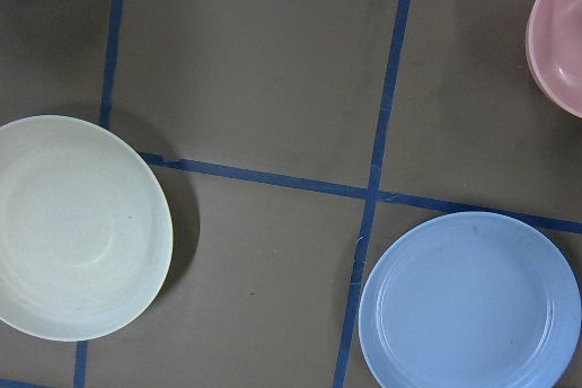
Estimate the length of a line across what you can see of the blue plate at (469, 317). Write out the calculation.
Physical size: about 20.2 cm
Edges: (358, 319), (581, 319)
Apparent size = 581 - 358 = 223 px
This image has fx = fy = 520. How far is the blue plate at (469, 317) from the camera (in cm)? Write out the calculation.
Depth = focal length * physical size / apparent size = 520 * 20.2 / 223 = 47.1 cm
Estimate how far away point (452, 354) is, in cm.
50.0
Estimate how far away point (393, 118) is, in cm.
46.9
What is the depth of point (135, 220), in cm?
47.5
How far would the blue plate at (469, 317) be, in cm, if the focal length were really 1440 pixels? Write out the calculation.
Depth = focal length * physical size / apparent size = 1440 * 20.2 / 223 = 130.4 cm
